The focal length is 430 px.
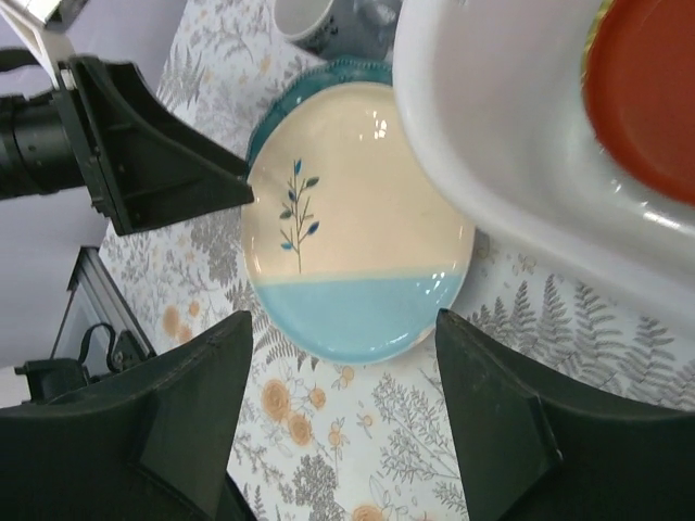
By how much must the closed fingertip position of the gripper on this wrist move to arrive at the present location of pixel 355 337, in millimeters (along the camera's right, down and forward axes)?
(7, 34, 170)

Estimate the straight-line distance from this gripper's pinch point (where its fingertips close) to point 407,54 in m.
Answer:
0.118

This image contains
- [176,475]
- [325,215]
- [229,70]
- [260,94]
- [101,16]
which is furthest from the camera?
[101,16]

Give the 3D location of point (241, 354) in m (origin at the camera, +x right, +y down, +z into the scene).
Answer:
(-0.033, 0.028, 0.133)

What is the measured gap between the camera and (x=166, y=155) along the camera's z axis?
0.849 ft

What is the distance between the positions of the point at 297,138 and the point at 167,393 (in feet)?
0.971

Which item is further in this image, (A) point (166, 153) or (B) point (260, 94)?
(B) point (260, 94)

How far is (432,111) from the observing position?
0.179 meters

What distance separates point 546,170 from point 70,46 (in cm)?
30.7

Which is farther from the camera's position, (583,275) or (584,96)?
(584,96)

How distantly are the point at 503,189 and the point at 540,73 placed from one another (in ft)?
0.388

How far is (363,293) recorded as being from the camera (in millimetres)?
316

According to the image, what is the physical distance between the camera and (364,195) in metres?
0.313

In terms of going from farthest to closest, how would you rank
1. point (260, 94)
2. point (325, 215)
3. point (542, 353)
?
point (260, 94) > point (325, 215) > point (542, 353)

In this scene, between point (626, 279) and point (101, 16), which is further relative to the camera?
point (101, 16)

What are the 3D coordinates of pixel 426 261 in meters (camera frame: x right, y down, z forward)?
(0.053, -0.003, 0.287)

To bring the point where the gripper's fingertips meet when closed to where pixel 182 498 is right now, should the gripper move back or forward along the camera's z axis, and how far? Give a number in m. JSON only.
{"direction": "back", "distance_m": 0.063}

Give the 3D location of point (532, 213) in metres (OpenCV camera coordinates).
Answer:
(0.067, -0.019, 0.155)

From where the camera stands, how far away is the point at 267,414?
1.422 ft

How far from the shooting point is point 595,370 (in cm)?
25.9

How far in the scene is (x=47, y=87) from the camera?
0.579 meters

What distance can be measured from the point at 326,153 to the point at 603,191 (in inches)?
7.55

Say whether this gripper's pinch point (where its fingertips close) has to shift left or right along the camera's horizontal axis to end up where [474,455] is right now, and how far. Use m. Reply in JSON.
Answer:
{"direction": "right", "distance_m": 0.033}

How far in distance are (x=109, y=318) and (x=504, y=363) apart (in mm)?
712

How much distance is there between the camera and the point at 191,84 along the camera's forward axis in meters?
0.572

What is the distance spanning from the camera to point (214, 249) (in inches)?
20.09

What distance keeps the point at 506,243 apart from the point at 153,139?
209mm
